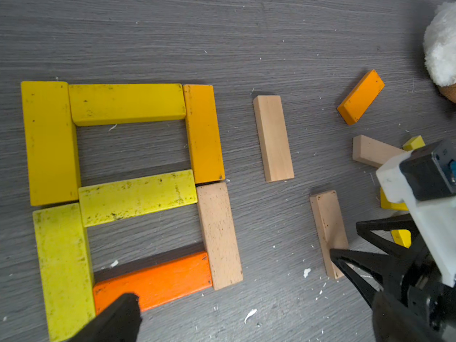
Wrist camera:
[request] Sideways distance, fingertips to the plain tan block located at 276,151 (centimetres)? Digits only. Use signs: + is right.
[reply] +2.9
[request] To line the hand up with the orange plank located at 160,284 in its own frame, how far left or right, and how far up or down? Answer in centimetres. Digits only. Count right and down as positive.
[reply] (-7.4, +8.1)
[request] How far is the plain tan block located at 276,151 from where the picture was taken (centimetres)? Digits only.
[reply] 26.4
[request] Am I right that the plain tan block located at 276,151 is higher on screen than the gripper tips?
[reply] yes
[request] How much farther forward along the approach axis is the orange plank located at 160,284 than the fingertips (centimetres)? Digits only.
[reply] 7.8
